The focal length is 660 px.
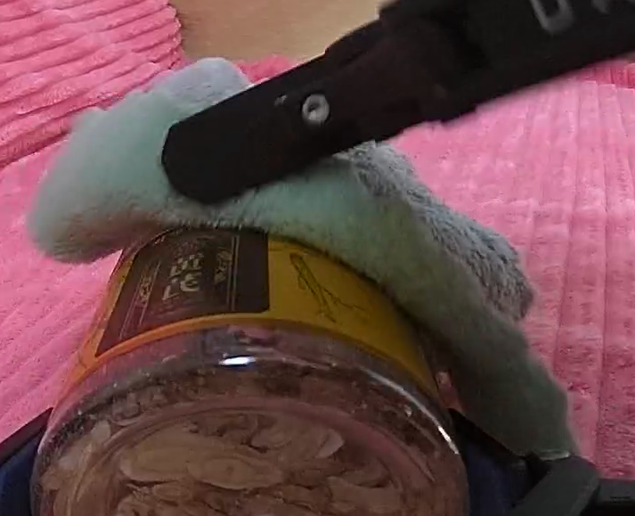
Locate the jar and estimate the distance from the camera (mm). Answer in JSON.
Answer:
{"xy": [255, 398], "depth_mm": 104}

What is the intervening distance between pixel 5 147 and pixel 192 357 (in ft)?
1.933

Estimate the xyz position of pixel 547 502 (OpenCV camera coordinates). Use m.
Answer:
(0.033, 0.034, 0.086)

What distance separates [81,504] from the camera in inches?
4.06

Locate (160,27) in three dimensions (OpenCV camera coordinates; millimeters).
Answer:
(-206, -313, 852)

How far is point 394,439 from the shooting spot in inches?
4.20

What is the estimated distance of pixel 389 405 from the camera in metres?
0.106

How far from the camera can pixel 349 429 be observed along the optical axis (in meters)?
0.106

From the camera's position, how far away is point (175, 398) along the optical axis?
0.337 feet

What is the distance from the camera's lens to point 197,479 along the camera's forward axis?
10.3cm

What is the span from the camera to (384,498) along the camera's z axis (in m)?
0.107

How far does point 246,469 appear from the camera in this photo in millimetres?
104
